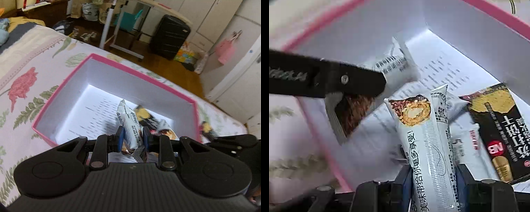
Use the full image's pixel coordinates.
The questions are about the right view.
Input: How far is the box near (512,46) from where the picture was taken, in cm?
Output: 24.7 cm
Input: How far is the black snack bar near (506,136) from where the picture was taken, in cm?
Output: 23.9 cm
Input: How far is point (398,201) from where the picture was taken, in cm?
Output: 9.7 cm
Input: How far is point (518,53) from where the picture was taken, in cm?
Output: 24.7 cm
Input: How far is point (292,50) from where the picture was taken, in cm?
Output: 28.7 cm
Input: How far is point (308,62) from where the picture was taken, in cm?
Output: 12.1 cm
